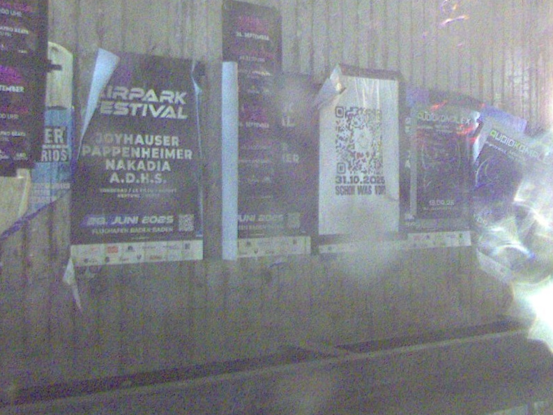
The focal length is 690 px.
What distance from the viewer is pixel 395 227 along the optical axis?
374cm

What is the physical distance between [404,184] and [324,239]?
0.61m

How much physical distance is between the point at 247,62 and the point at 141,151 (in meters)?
0.68

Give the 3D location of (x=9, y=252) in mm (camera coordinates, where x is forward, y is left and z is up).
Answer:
(2476, 992, -161)

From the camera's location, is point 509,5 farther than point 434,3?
Yes

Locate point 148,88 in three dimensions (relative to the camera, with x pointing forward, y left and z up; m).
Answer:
(2.82, 0.54, 0.48)

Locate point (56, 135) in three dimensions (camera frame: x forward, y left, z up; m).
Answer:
(2.61, 0.86, 0.27)

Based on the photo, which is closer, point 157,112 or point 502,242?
point 157,112

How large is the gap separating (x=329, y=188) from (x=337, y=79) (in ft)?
1.74

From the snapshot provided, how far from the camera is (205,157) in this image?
3.02 m

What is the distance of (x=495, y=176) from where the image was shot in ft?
13.1

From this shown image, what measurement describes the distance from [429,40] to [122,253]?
2118mm

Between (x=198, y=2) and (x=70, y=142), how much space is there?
844 millimetres

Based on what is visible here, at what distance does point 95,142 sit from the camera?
2706 millimetres

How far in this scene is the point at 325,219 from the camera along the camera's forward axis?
3.41m

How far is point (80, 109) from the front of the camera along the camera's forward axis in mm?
2634

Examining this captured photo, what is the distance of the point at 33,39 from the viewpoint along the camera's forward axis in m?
2.51

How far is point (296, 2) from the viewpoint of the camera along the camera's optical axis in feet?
10.8

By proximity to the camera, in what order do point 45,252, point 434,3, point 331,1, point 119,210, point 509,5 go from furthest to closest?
point 509,5 > point 434,3 > point 331,1 > point 119,210 > point 45,252

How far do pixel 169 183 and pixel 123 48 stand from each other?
571 millimetres

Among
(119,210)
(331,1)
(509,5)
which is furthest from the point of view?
(509,5)

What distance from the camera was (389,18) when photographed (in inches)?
144

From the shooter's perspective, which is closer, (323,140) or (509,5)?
(323,140)
